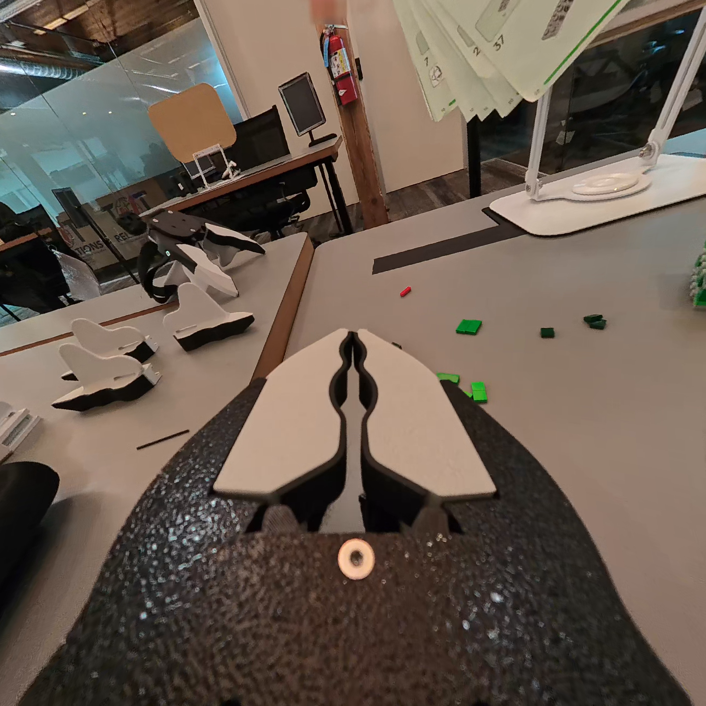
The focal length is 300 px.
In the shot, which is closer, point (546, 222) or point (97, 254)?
point (546, 222)

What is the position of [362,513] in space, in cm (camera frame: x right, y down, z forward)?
(0.5, 8.6, 16.0)

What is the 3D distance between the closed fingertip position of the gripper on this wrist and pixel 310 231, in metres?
3.380

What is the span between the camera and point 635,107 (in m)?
2.184

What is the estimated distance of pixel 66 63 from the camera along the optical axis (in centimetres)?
289.2

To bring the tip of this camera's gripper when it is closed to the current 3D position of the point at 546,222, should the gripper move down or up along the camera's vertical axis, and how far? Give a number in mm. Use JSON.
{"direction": "up", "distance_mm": 144}

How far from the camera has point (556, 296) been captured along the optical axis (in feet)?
0.822

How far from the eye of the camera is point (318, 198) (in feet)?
11.732

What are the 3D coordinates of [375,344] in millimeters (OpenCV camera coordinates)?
(9, -3, 113)

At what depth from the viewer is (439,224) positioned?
44.8 centimetres

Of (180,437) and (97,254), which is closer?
(180,437)

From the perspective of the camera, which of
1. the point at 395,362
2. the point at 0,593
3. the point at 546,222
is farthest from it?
the point at 546,222

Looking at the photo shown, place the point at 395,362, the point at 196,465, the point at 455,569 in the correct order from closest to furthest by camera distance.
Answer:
the point at 455,569, the point at 196,465, the point at 395,362

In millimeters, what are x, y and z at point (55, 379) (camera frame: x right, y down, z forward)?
(-347, 31, 345)

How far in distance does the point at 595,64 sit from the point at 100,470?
3485mm

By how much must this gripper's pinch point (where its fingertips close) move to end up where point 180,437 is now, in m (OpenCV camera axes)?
(-0.120, 0.067, 0.061)

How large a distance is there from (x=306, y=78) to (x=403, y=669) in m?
3.028

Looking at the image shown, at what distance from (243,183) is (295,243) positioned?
1188 millimetres

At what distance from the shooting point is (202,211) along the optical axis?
1668 mm

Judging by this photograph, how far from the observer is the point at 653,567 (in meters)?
0.115

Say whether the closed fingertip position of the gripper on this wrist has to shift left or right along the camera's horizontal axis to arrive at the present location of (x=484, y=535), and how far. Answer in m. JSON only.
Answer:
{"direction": "right", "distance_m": 0.025}

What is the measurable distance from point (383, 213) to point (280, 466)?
8.354 feet

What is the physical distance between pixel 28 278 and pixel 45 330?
8.392ft

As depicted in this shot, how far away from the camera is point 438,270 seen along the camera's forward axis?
1.123ft

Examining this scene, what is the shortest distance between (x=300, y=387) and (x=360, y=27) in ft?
12.688

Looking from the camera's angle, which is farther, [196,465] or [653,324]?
[653,324]

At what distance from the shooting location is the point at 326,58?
1.726m
